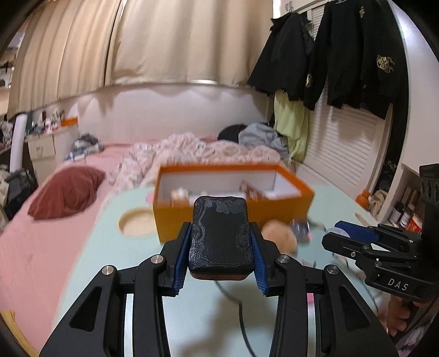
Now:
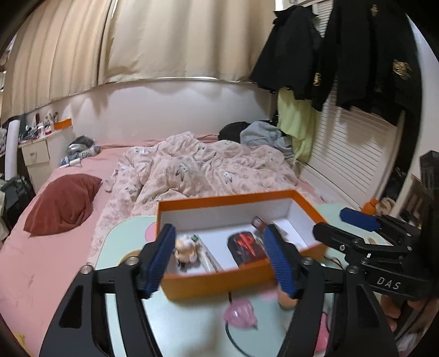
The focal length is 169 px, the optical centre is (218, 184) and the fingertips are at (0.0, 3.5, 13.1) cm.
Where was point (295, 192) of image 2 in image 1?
[279, 166]
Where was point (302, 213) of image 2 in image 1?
[284, 182]
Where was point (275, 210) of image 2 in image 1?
[262, 183]
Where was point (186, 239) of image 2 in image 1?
[181, 190]
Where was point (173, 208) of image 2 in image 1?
[172, 170]
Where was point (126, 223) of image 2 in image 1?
[126, 194]
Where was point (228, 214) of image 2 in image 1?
[219, 182]
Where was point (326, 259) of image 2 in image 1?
[309, 224]
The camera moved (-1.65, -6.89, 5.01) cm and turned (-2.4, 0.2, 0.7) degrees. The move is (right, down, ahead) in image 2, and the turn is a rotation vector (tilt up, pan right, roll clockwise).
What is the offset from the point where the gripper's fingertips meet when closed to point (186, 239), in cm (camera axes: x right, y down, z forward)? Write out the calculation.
Same point in image 1: (181, 190)
Lens distortion: small
With the camera's turn undone = (181, 190) rotated by (2.4, -0.2, -0.7) degrees = (180, 183)
Shift in y = 183 - 239 = -56 px
Pixels from centre = 183 - 184 = -1 px
Depth = (focal length · move down - pixels from centre · move ahead) / shift = (169 · (-6.89) - (-1) · 5.01) / (-56) = (-1164.41 - (-5.01)) / (-56) = -1159.4 / (-56) = 20.7 cm
Right of the camera ≈ -4.1 cm
Down from the camera ≈ 7.2 cm
Offset = (right, down, depth) - fingertips = (-4.1, 7.2, 20.7) - (0.0, 3.5, 13.1) = (-4.1, 3.7, 7.6) cm
Between the fingers? no
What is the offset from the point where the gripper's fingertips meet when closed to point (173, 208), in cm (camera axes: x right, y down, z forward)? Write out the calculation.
Same point in image 1: (172, 170)
Lens distortion: small
With the camera's turn undone = (172, 170) rotated by (2.4, -0.2, -0.7) degrees = (171, 163)
Shift in y = 163 - 208 = -45 px
Pixels from centre = 163 - 184 = -21 px
Depth = (focal length · move down - pixels from centre · move ahead) / shift = (169 · (-6.89) - (-21) · 5.01) / (-45) = (-1164.41 - (-105.21)) / (-45) = -1059.2 / (-45) = 23.5 cm
Right of the camera ≈ -6.4 cm
Down from the camera ≈ 3.5 cm
Offset = (right, down, depth) - fingertips = (-6.4, 3.5, 23.5) - (0.0, 3.5, 13.1) = (-6.4, 0.0, 10.4) cm
Between the fingers? no
